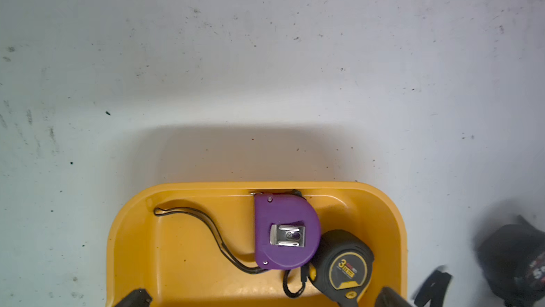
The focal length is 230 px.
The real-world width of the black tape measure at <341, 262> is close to 60mm.
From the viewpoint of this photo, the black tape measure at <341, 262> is 223mm away.
